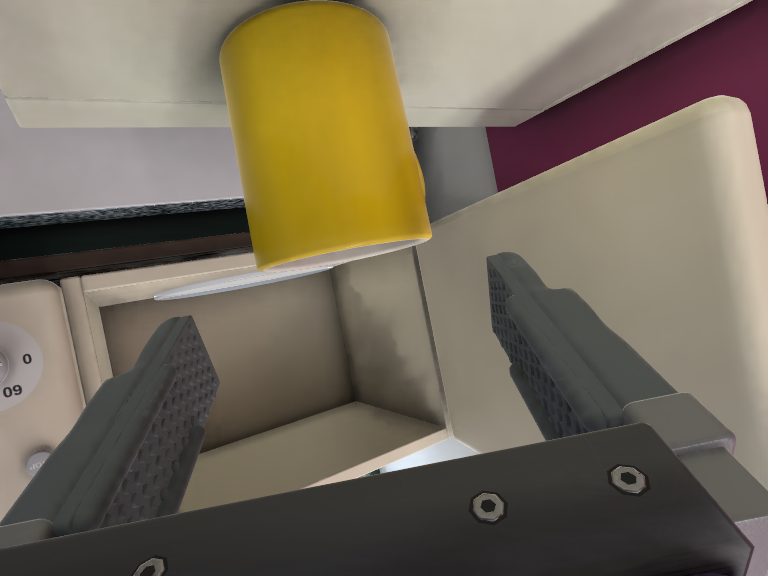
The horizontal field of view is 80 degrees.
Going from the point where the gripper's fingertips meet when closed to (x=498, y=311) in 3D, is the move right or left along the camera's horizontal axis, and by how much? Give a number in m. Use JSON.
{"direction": "right", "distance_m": 0.047}

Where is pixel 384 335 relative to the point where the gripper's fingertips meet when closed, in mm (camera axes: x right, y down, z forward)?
(13, 53, 472)

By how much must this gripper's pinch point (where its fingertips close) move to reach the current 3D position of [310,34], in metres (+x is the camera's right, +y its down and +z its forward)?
(-0.015, -0.105, 0.018)

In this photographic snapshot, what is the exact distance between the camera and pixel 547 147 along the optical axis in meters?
0.398

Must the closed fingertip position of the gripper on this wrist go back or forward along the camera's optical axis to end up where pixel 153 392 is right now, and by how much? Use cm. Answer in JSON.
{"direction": "back", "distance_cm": 4.1}

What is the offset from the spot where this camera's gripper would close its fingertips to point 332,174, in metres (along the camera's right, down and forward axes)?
(-0.007, -0.053, 0.017)

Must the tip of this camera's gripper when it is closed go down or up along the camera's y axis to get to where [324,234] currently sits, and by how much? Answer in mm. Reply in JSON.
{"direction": "up", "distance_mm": 31}

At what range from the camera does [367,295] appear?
64.7 centimetres

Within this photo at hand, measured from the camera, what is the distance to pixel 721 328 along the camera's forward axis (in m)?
0.201

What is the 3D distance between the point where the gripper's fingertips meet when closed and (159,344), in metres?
0.056

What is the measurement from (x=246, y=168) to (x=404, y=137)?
0.215 feet

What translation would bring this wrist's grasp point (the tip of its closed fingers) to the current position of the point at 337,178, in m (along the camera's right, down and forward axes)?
(-0.005, -0.052, 0.017)

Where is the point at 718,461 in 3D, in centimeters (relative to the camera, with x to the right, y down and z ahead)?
(5.0, 2.6, 6.9)

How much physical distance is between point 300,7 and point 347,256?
115 millimetres

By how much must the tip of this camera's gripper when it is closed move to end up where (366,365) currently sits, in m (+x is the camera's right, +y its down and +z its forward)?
(-0.014, 0.105, 0.537)

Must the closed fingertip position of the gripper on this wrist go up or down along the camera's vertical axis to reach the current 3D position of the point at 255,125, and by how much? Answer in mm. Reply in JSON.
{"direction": "up", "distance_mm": 74}

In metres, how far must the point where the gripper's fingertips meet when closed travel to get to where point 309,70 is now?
0.094

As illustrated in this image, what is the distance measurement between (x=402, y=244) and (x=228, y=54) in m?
0.112

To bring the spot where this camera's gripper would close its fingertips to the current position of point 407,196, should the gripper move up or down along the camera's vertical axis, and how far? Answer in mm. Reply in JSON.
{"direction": "up", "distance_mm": 48}

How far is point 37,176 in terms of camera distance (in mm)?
360
